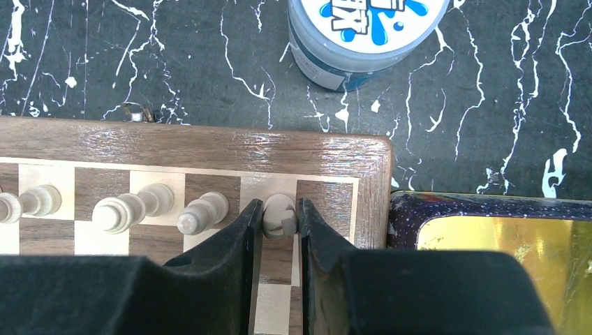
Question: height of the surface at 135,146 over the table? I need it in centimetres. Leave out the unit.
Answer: 2.5

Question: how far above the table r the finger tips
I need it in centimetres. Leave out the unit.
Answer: 4.2

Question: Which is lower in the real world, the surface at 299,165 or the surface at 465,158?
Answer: surface at 465,158

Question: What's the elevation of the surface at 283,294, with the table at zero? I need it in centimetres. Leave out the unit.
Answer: 2.5

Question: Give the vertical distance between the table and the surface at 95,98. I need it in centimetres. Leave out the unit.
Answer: 0.0

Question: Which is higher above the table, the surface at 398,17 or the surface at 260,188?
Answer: surface at 398,17

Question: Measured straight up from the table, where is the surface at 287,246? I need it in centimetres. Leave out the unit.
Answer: 2.5

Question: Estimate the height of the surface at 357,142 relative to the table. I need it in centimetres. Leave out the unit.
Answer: 2.5

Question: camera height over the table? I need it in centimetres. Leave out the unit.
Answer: 18.9

